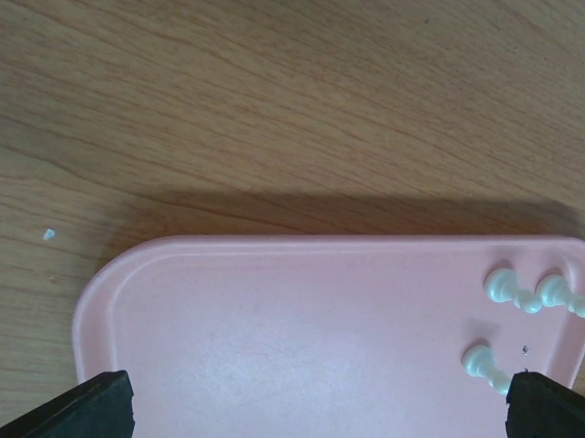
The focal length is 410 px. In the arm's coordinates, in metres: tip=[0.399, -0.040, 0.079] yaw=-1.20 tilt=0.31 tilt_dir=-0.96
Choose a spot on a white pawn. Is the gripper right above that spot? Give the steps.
White pawn: at (502, 288)
Where the gripper would land: (269, 286)
Offset right in the image ≈ 0.102 m
Offset up in the image ≈ -0.012 m
Image right, in the arm's axes = (cos(yaw), sin(yaw)) = (cos(-1.20), sin(-1.20)) = (0.362, -0.932)
Image up, in the arm's axes = (-sin(yaw), cos(yaw)) = (0.932, 0.362)
Move = offset right × image right + offset up × image up = 0.102 × (0.362, -0.932) + (-0.012) × (0.932, 0.362) = (0.026, -0.099) m
Goal = tip + move = (0.399, -0.040) + (0.026, -0.099) = (0.425, -0.139) m
Length of the move = √(0.026² + (-0.099)²) = 0.102 m
Lined up (within 0.02 m)? 0.102 ≥ 0.02, so no
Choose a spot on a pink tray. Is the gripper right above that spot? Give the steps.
Pink tray: at (292, 362)
Where the gripper would land: (269, 286)
Offset right in the image ≈ 0.007 m
Offset up in the image ≈ -0.036 m
Image right, in the arm's axes = (cos(yaw), sin(yaw)) = (cos(-1.20), sin(-1.20)) = (0.362, -0.932)
Image up, in the arm's axes = (-sin(yaw), cos(yaw)) = (0.932, 0.362)
Move = offset right × image right + offset up × image up = 0.007 × (0.362, -0.932) + (-0.036) × (0.932, 0.362) = (-0.031, -0.020) m
Goal = tip + move = (0.399, -0.040) + (-0.031, -0.020) = (0.368, -0.060) m
Length of the move = √((-0.031)² + (-0.020)²) = 0.037 m
Lined up (within 0.02 m)? 0.037 ≥ 0.02, so no
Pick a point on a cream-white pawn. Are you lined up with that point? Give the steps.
Cream-white pawn: at (479, 363)
Where the gripper would land: (269, 286)
Offset right in the image ≈ 0.096 m
Offset up in the image ≈ -0.050 m
Image right, in the arm's axes = (cos(yaw), sin(yaw)) = (cos(-1.20), sin(-1.20)) = (0.362, -0.932)
Image up, in the arm's axes = (-sin(yaw), cos(yaw)) = (0.932, 0.362)
Move = offset right × image right + offset up × image up = 0.096 × (0.362, -0.932) + (-0.050) × (0.932, 0.362) = (-0.012, -0.108) m
Goal = tip + move = (0.399, -0.040) + (-0.012, -0.108) = (0.387, -0.148) m
Length of the move = √((-0.012)² + (-0.108)²) = 0.109 m
Lined up (within 0.02 m)? 0.109 ≥ 0.02, so no
